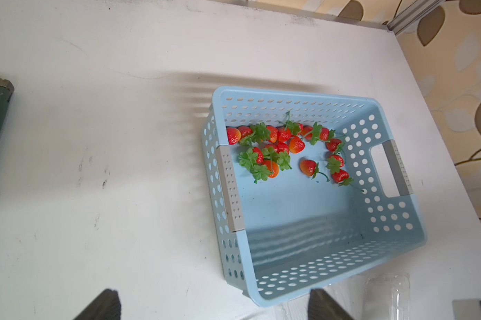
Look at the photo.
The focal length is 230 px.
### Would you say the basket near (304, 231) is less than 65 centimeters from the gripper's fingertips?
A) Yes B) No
A) Yes

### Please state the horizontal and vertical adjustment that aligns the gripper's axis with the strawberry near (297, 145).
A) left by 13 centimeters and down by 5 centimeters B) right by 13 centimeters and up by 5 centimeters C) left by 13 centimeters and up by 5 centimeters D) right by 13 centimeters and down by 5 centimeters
D) right by 13 centimeters and down by 5 centimeters

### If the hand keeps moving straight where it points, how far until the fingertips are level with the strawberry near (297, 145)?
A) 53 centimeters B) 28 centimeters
B) 28 centimeters

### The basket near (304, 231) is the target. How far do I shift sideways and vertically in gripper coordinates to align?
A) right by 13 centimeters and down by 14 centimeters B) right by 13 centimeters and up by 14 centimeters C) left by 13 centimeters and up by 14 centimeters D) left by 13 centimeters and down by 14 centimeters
A) right by 13 centimeters and down by 14 centimeters

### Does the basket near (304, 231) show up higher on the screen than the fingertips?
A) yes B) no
A) yes

